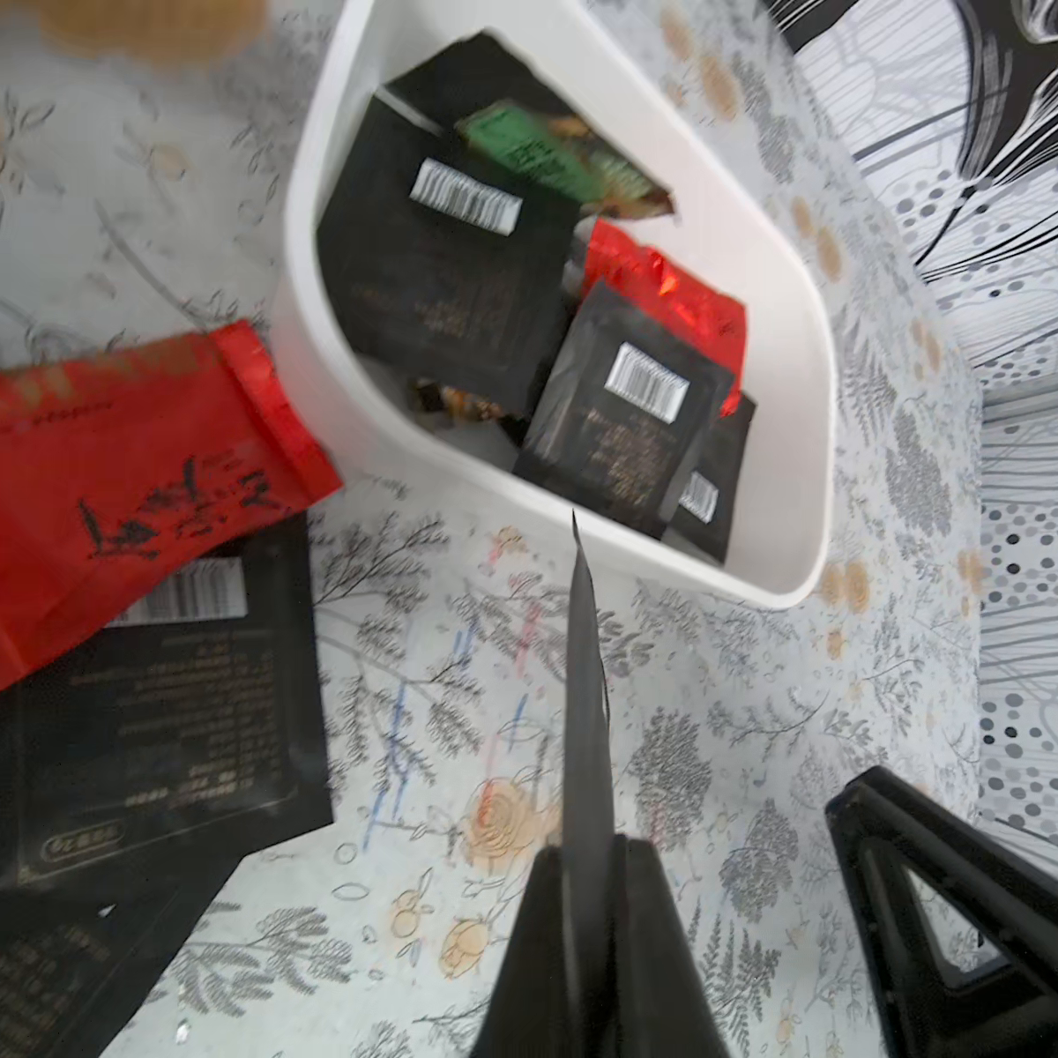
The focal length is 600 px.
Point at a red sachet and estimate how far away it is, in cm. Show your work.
Location: (702, 314)
Edges: (590, 239), (742, 367)
Size in pixels = sqrt((742 - 590)**2 + (367 - 239)**2) = 199 px
True size ~ 8.2 cm
Distance = focal length * true size / size in pixels = 600 * 8.2 / 199 = 24.7 cm
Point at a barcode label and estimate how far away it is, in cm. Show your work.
Location: (443, 189)
Edges: (417, 177), (517, 218)
Size in pixels = sqrt((517 - 417)**2 + (218 - 177)**2) = 108 px
True size ~ 3.6 cm
Distance = focal length * true size / size in pixels = 600 * 3.6 / 108 = 20.0 cm
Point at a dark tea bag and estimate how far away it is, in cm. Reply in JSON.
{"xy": [631, 402], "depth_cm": 22.6}
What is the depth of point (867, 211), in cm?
51.5
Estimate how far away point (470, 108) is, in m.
0.20
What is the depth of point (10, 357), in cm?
14.7
